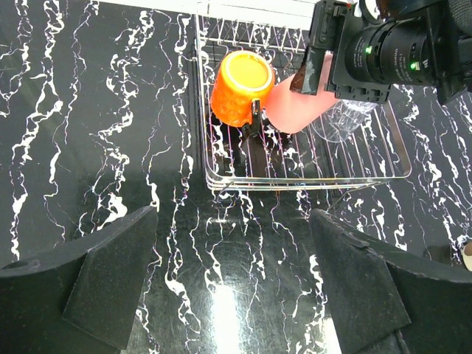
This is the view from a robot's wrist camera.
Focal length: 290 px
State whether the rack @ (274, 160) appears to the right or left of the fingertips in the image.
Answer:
right
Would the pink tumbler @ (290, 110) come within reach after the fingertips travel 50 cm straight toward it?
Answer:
yes
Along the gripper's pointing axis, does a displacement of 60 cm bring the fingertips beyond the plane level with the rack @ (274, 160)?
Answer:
yes
